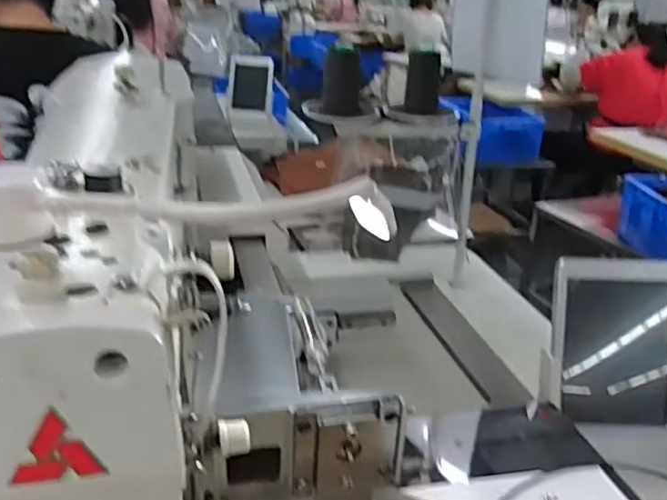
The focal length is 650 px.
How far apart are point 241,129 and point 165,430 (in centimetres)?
189.1

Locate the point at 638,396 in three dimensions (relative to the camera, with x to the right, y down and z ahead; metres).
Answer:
(0.351, 0.169, 0.743)

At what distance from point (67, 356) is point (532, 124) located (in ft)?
8.837

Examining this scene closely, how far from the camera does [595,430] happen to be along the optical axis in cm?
76.1

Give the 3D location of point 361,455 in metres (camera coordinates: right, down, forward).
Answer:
(0.021, 0.150, 0.472)

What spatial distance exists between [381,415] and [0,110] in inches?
36.51

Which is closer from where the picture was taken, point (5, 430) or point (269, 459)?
point (5, 430)

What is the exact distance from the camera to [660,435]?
734mm

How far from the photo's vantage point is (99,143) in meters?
0.680

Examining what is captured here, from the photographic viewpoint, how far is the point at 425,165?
1082 mm

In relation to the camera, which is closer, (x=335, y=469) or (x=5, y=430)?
(x=5, y=430)

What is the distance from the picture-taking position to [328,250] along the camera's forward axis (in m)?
1.106

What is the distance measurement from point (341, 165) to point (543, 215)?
1.432 metres

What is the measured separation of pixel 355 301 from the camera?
0.866 meters

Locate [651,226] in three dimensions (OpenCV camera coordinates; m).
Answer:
(0.929, -0.068, 1.889)

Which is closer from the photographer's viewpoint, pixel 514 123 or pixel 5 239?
pixel 5 239

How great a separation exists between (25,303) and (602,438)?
26.92 inches

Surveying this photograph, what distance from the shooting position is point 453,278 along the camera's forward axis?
3.755 feet

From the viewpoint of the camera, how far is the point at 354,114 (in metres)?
1.004

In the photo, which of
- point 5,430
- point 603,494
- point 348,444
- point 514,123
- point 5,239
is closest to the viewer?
point 5,430

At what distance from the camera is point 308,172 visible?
6.815 ft

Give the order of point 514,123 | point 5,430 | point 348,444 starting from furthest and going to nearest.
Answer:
point 514,123 > point 348,444 > point 5,430

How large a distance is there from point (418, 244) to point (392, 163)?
152 millimetres
